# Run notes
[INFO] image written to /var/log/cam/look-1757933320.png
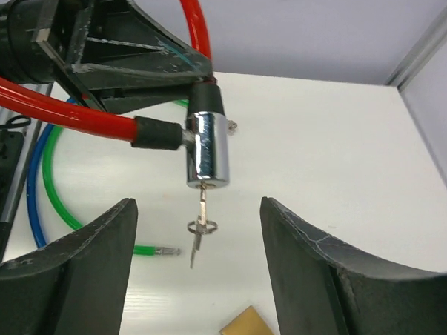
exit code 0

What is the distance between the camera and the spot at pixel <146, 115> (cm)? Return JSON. {"estimate_cm": 55.1}
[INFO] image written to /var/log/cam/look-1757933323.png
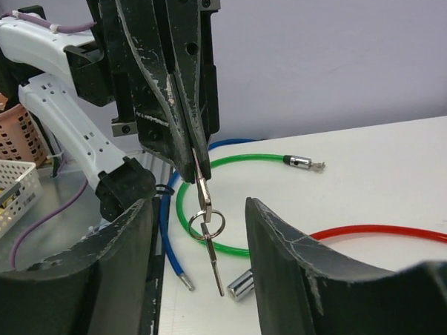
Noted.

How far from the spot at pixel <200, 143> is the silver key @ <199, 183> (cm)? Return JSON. {"estimate_cm": 2.1}
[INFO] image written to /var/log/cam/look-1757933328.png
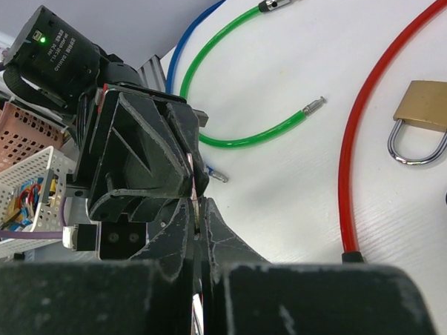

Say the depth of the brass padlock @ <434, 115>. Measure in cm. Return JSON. {"estimate_cm": 35.6}
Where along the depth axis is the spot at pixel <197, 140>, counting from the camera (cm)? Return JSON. {"estimate_cm": 18.2}
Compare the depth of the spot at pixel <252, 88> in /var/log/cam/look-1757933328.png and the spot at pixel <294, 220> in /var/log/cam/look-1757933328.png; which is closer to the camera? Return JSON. {"estimate": "spot at pixel <294, 220> in /var/log/cam/look-1757933328.png"}
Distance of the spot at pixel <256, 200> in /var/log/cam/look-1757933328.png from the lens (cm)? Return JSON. {"estimate_cm": 45.3}
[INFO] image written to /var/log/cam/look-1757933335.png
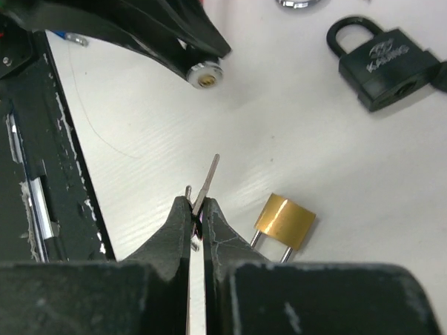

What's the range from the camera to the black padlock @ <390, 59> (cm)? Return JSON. {"estimate_cm": 25.0}
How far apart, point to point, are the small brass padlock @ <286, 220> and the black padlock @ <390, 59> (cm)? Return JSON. {"estimate_cm": 14.6}
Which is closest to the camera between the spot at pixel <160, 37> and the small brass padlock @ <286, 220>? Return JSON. {"estimate": "spot at pixel <160, 37>"}
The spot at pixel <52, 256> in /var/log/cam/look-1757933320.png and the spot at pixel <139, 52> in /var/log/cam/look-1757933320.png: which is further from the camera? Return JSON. {"estimate": "spot at pixel <139, 52> in /var/log/cam/look-1757933320.png"}
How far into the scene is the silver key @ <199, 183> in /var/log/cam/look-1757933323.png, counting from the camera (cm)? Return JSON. {"estimate_cm": 16.5}
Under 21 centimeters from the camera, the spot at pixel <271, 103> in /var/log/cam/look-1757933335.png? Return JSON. {"estimate": false}
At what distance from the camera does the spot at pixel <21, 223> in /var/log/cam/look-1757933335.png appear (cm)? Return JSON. {"estimate_cm": 31.1}
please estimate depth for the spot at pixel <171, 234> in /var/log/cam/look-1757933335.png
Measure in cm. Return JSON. {"estimate_cm": 9.7}
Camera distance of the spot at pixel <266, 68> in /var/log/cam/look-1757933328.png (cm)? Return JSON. {"estimate_cm": 54.4}
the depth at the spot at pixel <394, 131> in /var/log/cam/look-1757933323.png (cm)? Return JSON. {"estimate_cm": 77.0}
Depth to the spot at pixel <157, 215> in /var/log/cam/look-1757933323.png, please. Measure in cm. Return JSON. {"estimate_cm": 60.2}
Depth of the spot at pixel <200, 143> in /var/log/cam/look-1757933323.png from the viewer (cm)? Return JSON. {"estimate_cm": 16.9}
